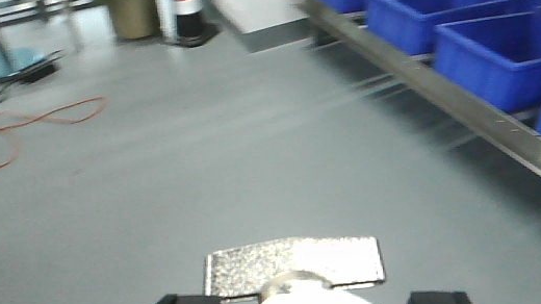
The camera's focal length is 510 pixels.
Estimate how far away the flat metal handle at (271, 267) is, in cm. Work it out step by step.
Physical span ~ 7.0 cm
Endpoints: (204, 275), (381, 256)
Apparent span = sqrt((381 - 204)**2 + (275 - 256)**2) = 178 px
Depth = focal length * physical span / apparent span = 510 * 7.0 / 178 = 20.1 cm
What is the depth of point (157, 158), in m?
2.006
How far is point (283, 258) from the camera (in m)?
0.185
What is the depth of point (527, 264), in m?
1.527
